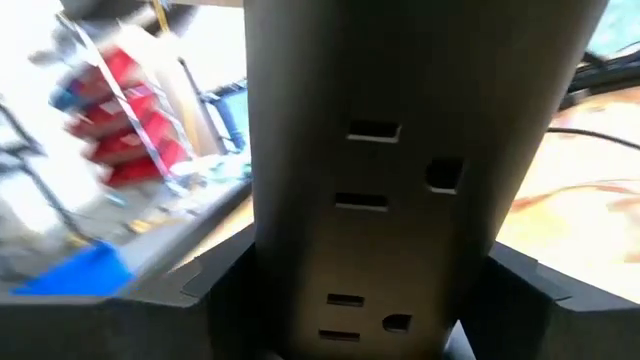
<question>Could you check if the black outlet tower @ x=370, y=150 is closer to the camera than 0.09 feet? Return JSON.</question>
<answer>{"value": false}</answer>
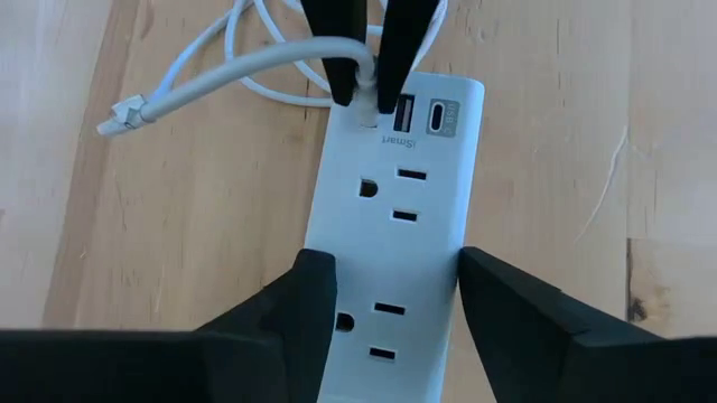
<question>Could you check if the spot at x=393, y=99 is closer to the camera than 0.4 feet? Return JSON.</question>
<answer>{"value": true}</answer>
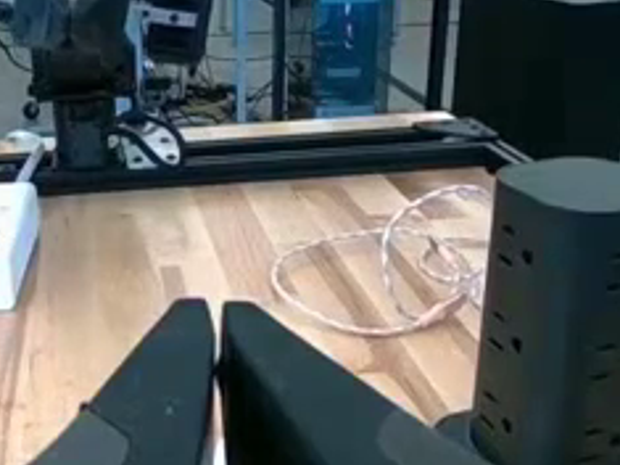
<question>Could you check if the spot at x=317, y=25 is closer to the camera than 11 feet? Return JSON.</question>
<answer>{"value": true}</answer>
